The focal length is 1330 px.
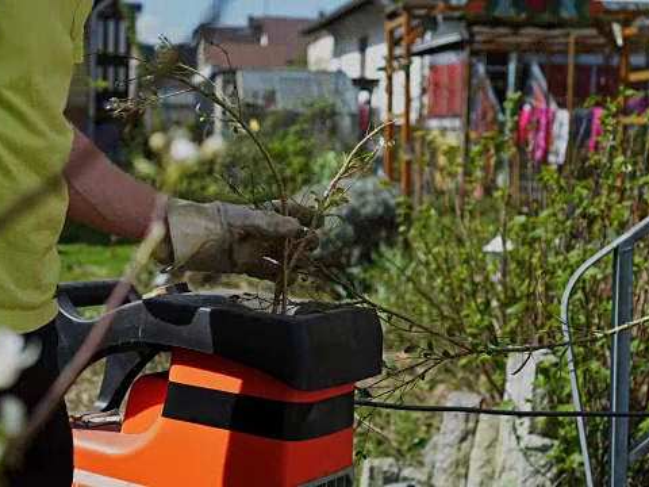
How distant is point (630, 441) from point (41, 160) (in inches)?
101

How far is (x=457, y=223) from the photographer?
5.46 m

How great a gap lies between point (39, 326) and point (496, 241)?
3.22m

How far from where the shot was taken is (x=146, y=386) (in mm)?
2264

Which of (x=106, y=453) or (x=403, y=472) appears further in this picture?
(x=403, y=472)

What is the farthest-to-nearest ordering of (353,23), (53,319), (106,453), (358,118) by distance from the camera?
1. (353,23)
2. (358,118)
3. (106,453)
4. (53,319)

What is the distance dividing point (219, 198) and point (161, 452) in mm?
772

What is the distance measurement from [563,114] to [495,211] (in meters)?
7.18

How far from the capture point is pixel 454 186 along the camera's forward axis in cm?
527

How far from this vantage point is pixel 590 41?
45.9 ft

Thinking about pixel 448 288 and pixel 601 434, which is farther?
pixel 448 288

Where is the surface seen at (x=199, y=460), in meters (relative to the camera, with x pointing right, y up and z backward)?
(-0.19, -0.34, -2.06)

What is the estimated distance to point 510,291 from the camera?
15.1 ft

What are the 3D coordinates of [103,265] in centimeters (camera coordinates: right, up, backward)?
(-184, -19, -1099)

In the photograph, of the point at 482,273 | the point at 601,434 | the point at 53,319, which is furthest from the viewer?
the point at 482,273

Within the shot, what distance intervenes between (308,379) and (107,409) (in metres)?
0.84

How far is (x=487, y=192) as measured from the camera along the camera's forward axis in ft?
20.8

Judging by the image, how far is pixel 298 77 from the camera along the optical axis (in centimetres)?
2389

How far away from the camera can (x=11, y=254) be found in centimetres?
168

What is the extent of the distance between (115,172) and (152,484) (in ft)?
1.81

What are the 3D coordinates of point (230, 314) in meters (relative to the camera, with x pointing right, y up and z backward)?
(-0.14, -0.11, -1.99)

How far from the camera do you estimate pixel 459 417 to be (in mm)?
4217

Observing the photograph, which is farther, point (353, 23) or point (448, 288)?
point (353, 23)
